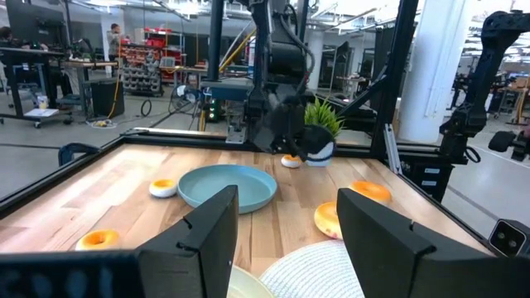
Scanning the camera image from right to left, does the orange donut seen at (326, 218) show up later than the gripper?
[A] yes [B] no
B

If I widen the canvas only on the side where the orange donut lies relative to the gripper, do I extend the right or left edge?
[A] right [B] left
A

